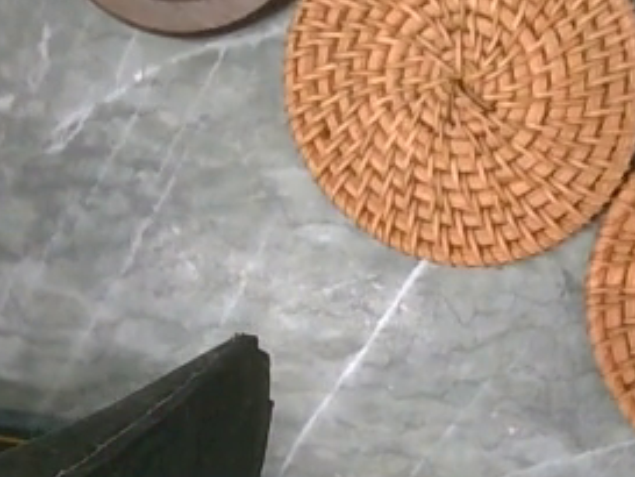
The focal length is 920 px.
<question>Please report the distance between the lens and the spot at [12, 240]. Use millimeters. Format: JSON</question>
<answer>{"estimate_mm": 305}</answer>
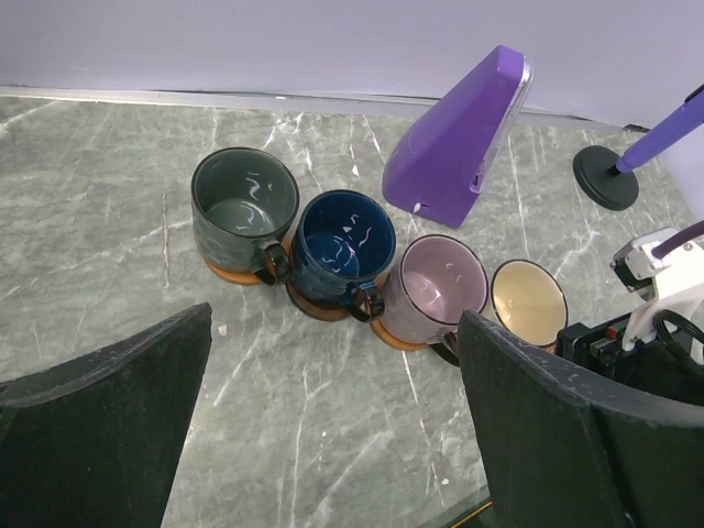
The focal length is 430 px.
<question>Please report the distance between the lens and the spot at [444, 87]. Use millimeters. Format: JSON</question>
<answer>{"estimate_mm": 621}</answer>
